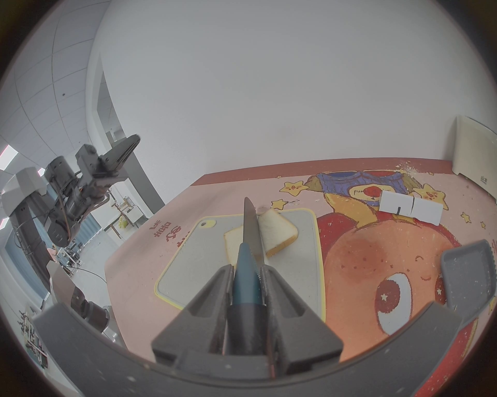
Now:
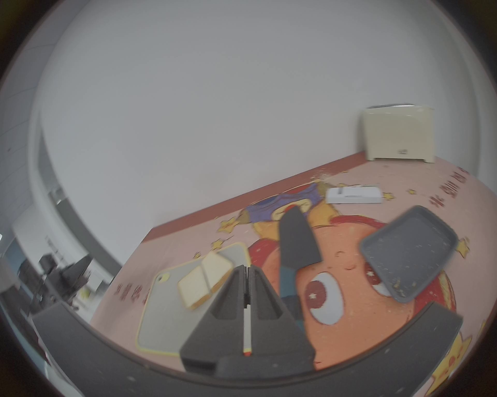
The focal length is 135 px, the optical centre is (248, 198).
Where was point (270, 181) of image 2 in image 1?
[349, 154]
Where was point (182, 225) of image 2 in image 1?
[237, 177]
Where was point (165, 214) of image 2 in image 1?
[221, 164]
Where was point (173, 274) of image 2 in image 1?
[220, 222]
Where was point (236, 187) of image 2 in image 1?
[308, 151]
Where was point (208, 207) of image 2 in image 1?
[269, 166]
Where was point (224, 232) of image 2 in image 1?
[287, 194]
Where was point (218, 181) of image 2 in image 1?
[289, 139]
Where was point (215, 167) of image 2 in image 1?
[291, 122]
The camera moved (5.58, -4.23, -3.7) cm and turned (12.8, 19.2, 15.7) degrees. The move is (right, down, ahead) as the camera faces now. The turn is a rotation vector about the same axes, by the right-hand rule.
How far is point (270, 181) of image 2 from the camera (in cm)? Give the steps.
Same point in image 1: (349, 154)
Lens distortion: too large to triangulate
Depth by eye: about 46.3 cm
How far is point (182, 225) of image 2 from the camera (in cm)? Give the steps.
Same point in image 1: (237, 177)
Lens distortion: too large to triangulate
Depth by eye: about 49.9 cm
